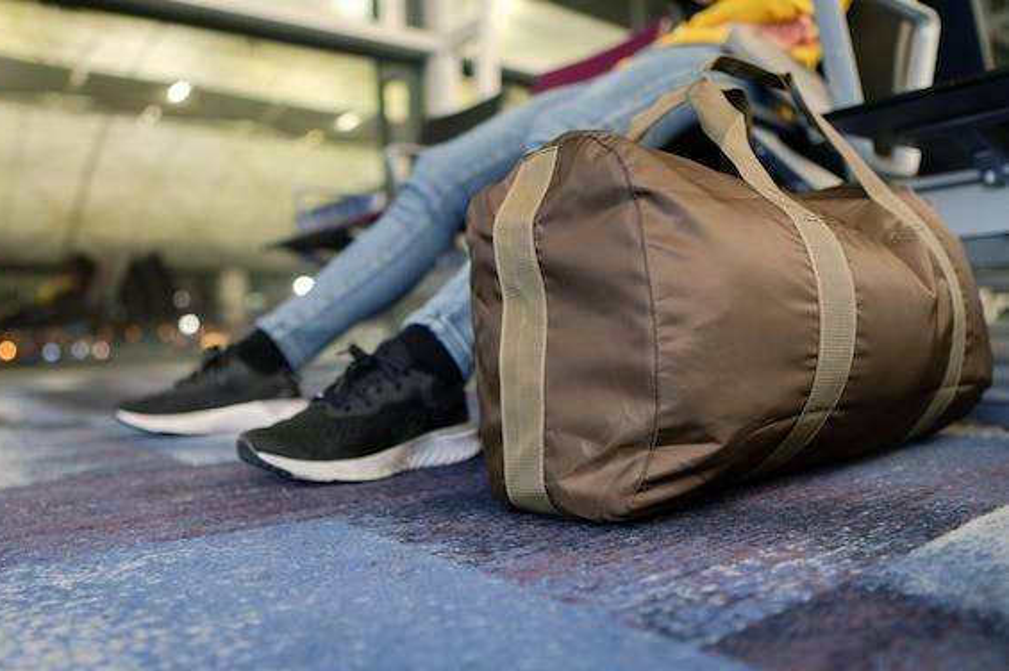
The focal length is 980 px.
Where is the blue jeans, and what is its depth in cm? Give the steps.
Pixel: (452, 198)
Opposite edges: (281, 348), (713, 45)
Size in the image = sqrt((713 - 281)^2 + (348 - 45)^2) = 528 px
Real size ≈ 67.9 cm
Distance from the camera = focal length * real size / size in the image = 980 * 67.9 / 528 = 126.0 cm
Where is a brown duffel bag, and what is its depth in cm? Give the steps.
Pixel: (704, 318)
Opposite edges: (479, 332), (975, 300)
Size in the image = sqrt((975 - 479)^2 + (332 - 300)^2) = 497 px
Real size ≈ 40.8 cm
Distance from the camera = focal length * real size / size in the image = 980 * 40.8 / 497 = 80.5 cm
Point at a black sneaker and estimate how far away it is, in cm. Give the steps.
Pixel: (370, 425)
Opposite edges: (238, 452), (465, 404)
Size in the image = sqrt((465 - 238)^2 + (452 - 404)^2) = 232 px
Real size ≈ 24.3 cm
Distance from the camera = focal length * real size / size in the image = 980 * 24.3 / 232 = 102.6 cm
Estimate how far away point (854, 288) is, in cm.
83.4
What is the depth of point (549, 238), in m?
0.81
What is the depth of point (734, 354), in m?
0.77
